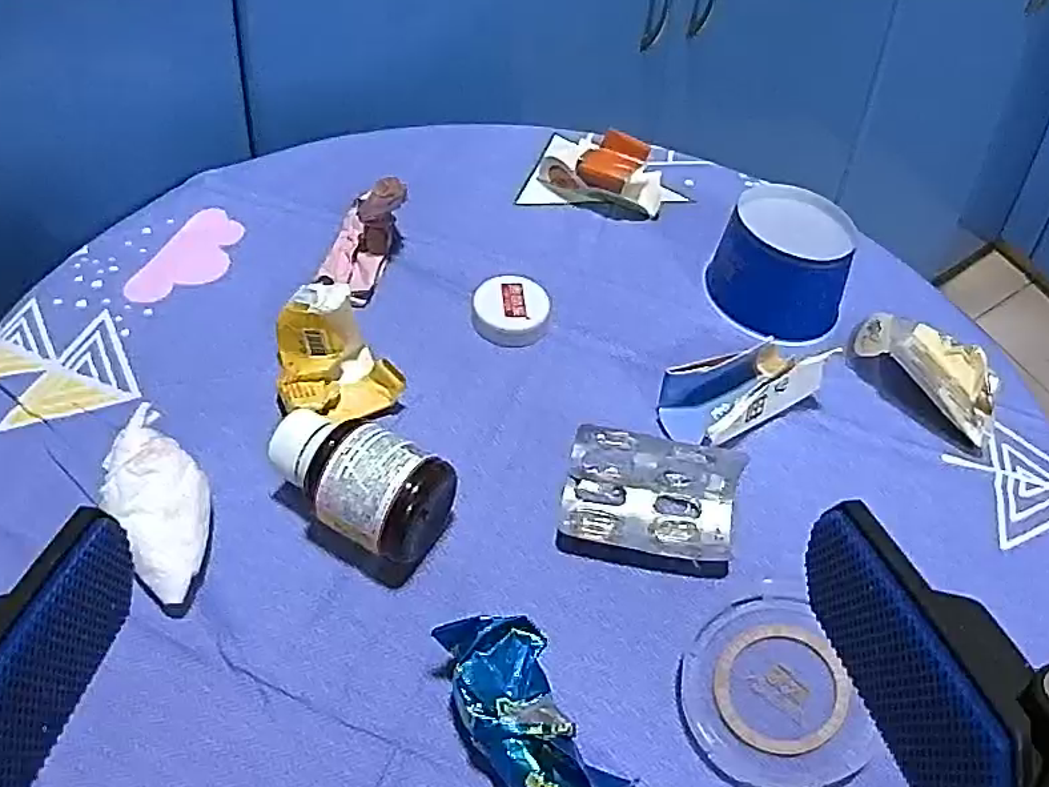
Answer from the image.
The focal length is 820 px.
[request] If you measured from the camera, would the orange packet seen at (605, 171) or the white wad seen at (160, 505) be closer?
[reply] the white wad
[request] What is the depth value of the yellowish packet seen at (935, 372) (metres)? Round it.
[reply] ~0.36 metres
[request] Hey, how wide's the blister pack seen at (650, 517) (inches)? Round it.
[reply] ~2 inches
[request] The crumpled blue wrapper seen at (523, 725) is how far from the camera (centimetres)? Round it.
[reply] ~24 centimetres
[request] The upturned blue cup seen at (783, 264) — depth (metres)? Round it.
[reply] ~0.39 metres
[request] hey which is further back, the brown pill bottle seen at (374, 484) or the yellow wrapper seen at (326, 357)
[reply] the yellow wrapper
